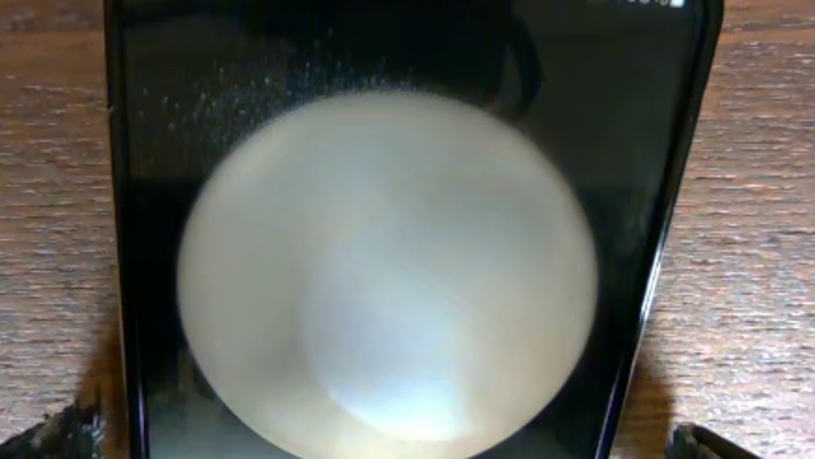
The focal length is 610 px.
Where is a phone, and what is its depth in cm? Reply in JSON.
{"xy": [286, 4], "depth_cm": 7.5}
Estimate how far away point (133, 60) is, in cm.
7.7
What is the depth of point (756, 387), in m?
0.099
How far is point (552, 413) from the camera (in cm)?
9.5
